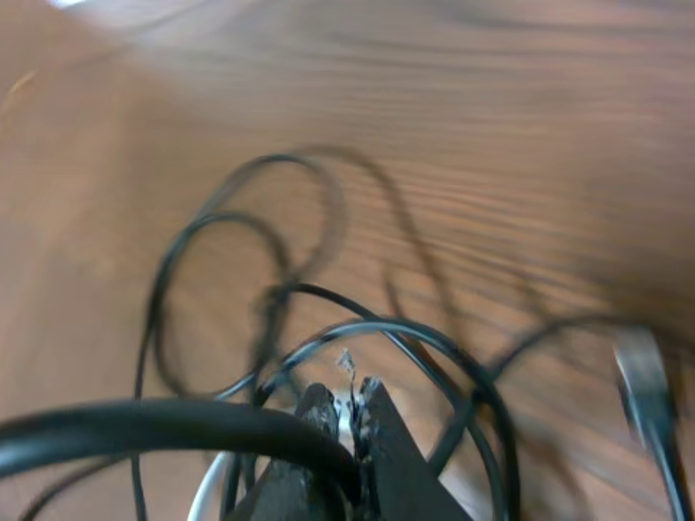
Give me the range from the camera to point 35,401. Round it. 38 centimetres
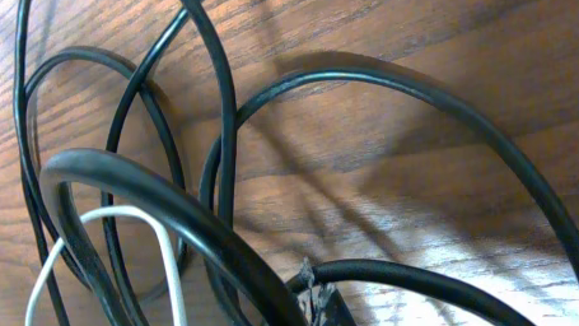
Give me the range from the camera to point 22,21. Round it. 22 centimetres
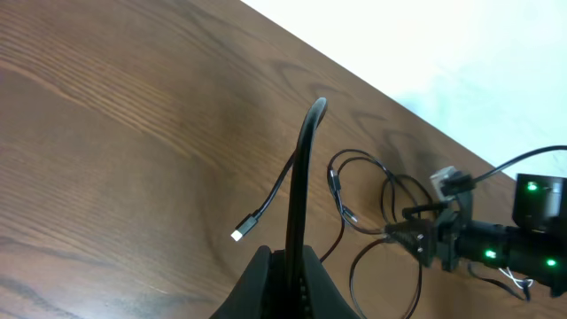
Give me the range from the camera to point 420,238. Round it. 41 centimetres
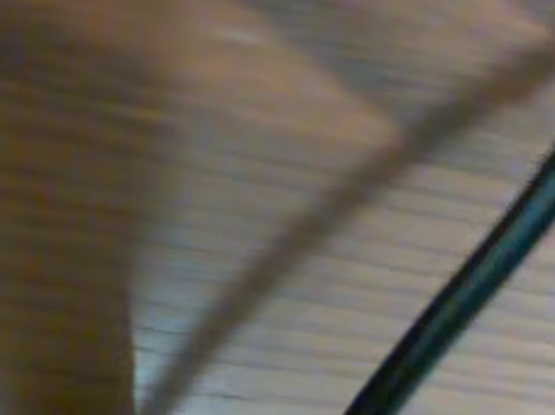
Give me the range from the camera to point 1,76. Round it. 8 centimetres
